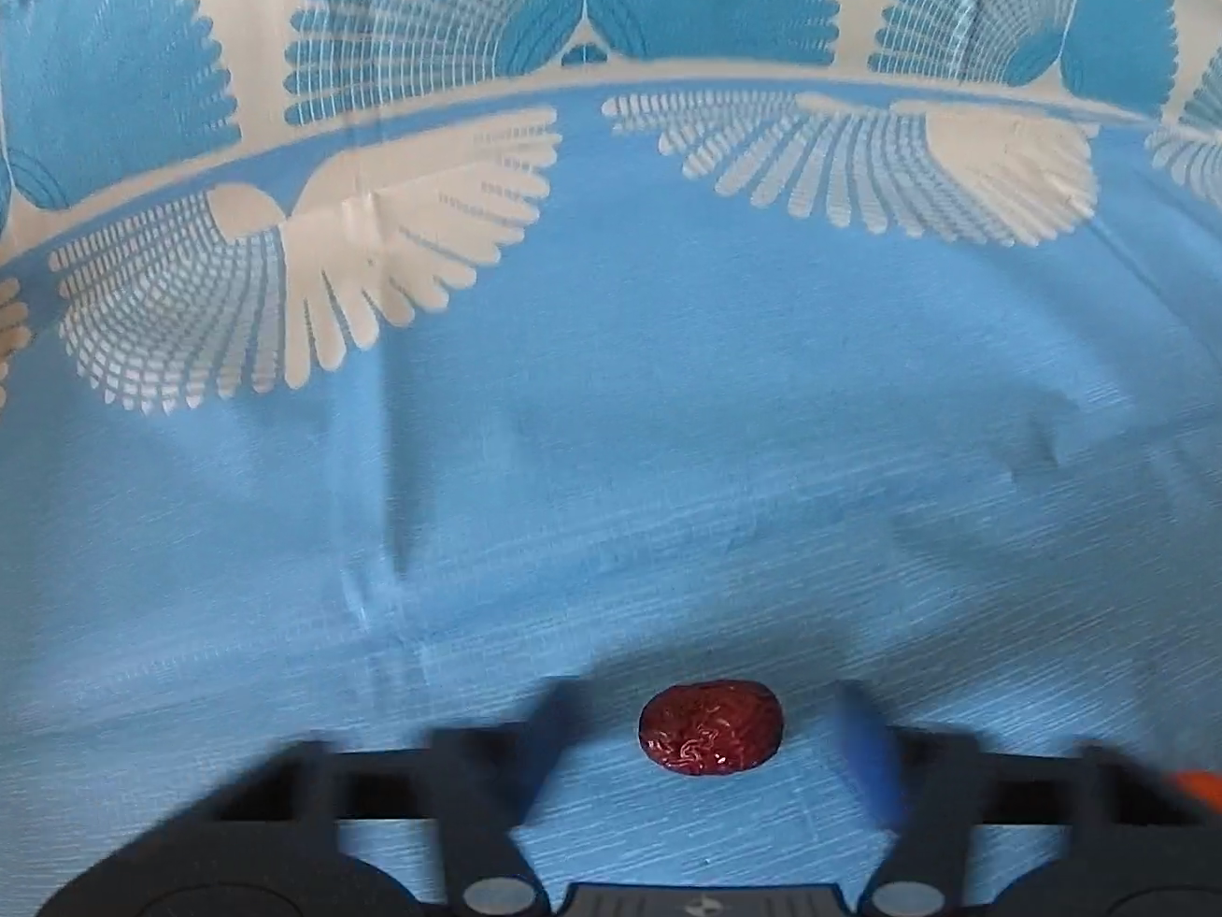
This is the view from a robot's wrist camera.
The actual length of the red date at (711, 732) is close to 3.2 cm.
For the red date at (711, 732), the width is 2.1 cm.
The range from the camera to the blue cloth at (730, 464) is 19.3 cm.
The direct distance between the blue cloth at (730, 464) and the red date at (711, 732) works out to 7.8 cm.
